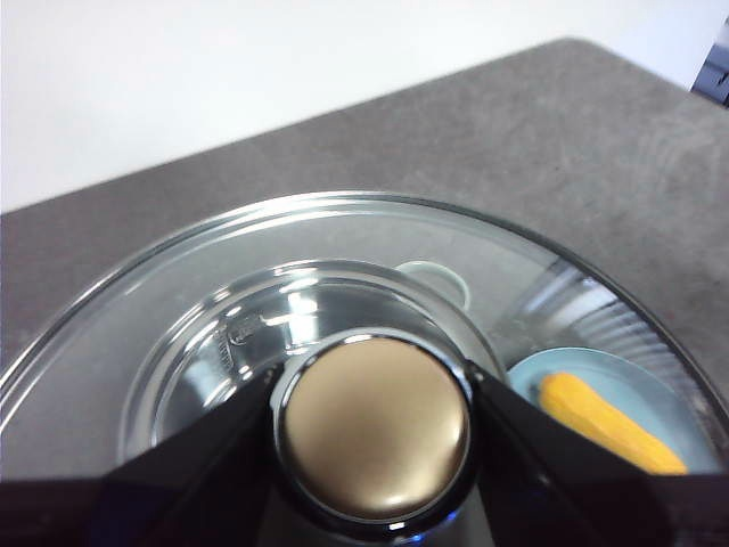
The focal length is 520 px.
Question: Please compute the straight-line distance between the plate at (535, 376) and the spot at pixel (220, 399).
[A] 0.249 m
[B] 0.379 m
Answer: [B] 0.379 m

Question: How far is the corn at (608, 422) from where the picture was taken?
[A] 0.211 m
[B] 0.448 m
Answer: [B] 0.448 m

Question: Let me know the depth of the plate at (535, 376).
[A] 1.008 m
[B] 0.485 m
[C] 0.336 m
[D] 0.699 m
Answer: [B] 0.485 m

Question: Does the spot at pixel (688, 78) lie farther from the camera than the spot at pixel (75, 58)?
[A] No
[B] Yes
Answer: [B] Yes

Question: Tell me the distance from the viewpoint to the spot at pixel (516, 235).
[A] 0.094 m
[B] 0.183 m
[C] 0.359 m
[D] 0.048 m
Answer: [B] 0.183 m

